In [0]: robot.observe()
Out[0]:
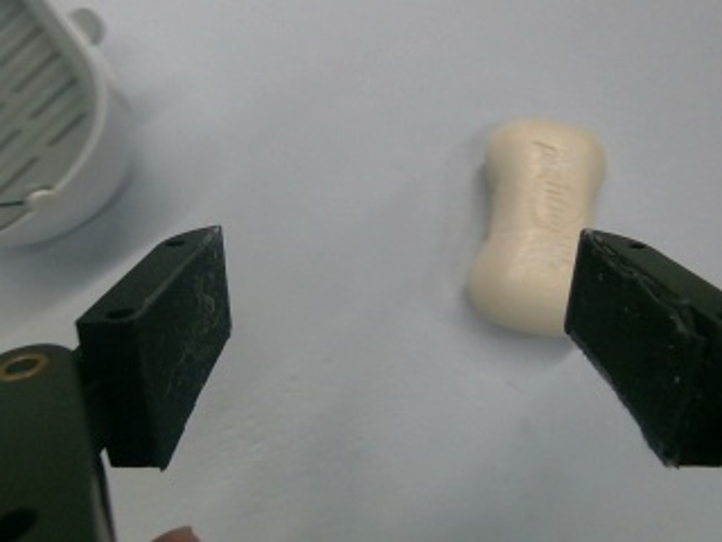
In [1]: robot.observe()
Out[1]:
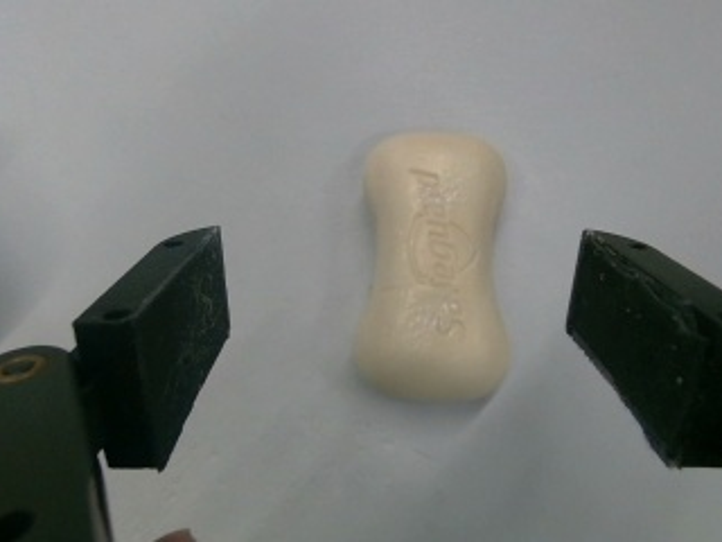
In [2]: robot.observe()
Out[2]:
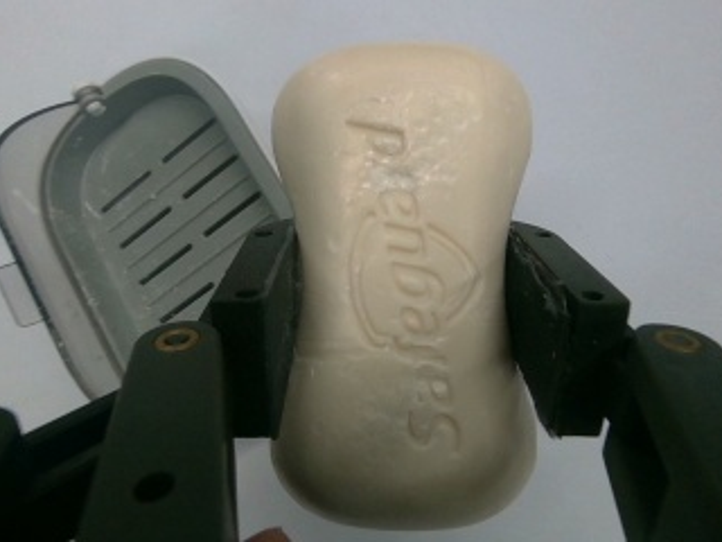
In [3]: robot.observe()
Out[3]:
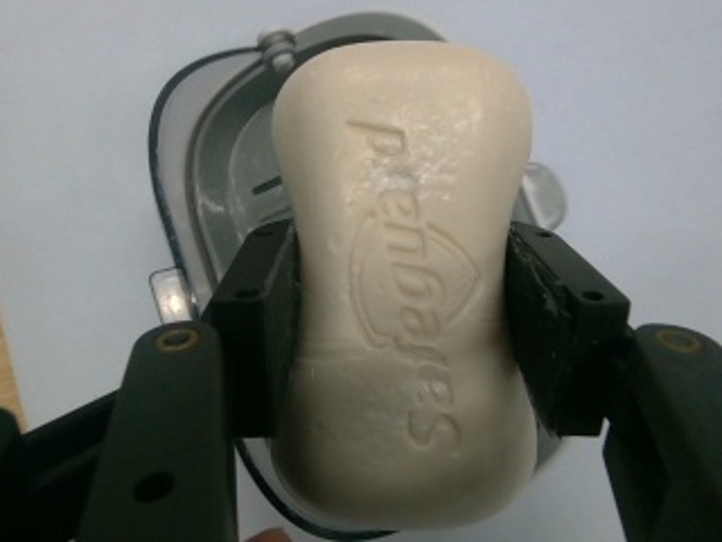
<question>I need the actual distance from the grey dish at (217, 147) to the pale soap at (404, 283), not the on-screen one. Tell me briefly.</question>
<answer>The distance is about 3.1 inches.</answer>
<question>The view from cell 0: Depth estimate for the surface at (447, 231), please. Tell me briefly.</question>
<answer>About 8.6 inches from the camera.</answer>
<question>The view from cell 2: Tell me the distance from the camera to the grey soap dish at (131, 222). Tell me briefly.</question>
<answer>7.1 inches.</answer>
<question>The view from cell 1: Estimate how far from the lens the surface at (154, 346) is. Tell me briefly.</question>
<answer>3.1 inches or so.</answer>
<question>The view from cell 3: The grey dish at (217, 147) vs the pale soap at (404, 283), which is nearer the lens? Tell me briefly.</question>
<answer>The pale soap, by the look of it.</answer>
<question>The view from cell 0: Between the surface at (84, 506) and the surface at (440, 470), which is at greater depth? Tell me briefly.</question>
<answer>the surface at (440, 470)</answer>
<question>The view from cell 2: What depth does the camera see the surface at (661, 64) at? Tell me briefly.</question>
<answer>I'd say 8.7 inches.</answer>
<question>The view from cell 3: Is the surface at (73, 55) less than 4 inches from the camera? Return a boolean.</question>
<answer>false</answer>
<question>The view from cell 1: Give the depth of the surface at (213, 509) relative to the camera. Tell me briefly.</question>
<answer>Roughly 6.8 inches from the viewpoint.</answer>
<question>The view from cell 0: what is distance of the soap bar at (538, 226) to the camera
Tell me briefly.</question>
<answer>Close to 7.3 inches.</answer>
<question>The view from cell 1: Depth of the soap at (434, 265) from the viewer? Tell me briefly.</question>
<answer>Its depth is about 6.2 inches.</answer>
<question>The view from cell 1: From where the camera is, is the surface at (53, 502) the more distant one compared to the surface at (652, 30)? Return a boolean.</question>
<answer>false</answer>
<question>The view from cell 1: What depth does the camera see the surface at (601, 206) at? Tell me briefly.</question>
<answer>Roughly 7.6 inches from the viewpoint.</answer>
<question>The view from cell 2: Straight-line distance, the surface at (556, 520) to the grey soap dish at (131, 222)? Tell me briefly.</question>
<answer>7.7 inches or so.</answer>
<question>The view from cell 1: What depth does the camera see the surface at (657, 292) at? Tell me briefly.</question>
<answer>Its depth is about 3.2 inches.</answer>
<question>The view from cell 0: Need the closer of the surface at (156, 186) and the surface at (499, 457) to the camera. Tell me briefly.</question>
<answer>The nearer one is the surface at (499, 457).</answer>
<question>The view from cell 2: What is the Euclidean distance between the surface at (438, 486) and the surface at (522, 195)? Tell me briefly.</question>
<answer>Just about 6.3 inches.</answer>
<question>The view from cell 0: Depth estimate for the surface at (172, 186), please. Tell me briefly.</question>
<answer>8.9 inches from the camera.</answer>
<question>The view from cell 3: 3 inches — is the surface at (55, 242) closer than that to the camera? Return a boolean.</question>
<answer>false</answer>
